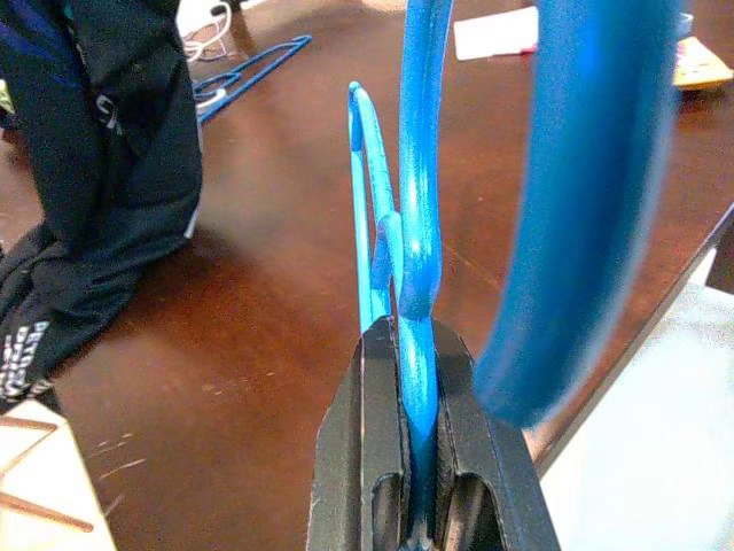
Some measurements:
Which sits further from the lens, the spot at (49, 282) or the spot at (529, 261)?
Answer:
spot at (49, 282)
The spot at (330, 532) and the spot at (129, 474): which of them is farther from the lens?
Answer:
spot at (129, 474)
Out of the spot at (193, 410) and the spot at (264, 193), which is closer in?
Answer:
spot at (193, 410)
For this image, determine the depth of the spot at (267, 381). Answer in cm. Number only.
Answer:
25.0
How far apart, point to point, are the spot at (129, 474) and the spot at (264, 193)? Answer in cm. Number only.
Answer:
24.3
